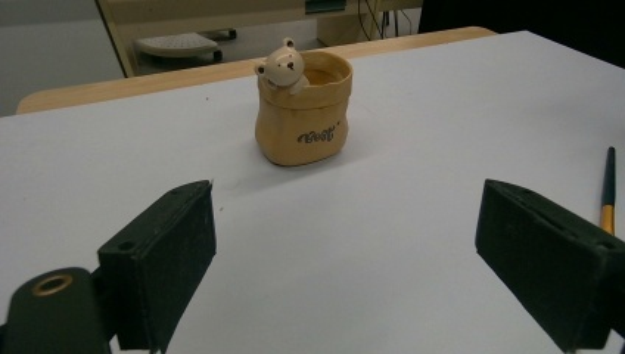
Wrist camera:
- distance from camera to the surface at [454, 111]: 14.6 inches
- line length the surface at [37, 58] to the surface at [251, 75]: 44.3 inches
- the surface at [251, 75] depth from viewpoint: 17.9 inches
